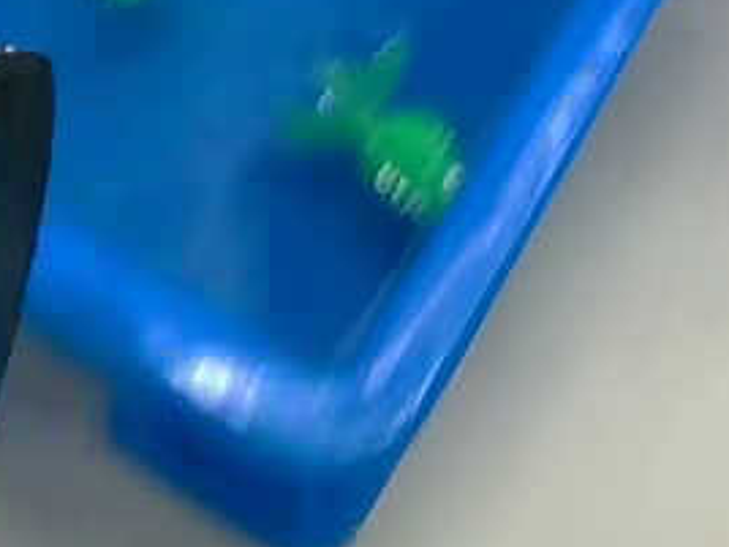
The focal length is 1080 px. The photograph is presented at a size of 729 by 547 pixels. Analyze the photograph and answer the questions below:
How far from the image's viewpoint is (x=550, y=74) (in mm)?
152

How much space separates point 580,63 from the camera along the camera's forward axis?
0.153 meters

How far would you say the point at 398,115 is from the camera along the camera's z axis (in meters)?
0.198

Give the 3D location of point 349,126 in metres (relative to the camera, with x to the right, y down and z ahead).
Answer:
(-0.003, -0.028, 0.200)

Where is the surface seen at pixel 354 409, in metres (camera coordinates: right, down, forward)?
(-0.001, 0.015, 0.126)

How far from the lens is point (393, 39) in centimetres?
21.6

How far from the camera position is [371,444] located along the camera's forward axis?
0.126 meters

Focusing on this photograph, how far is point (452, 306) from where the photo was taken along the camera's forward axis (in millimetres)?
134

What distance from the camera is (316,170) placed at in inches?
7.98

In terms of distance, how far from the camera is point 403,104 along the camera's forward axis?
209 millimetres

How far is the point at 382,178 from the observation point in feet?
0.645

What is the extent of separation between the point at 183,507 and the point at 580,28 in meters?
0.105

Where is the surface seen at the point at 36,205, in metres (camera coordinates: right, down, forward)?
(-0.029, -0.006, 0.095)
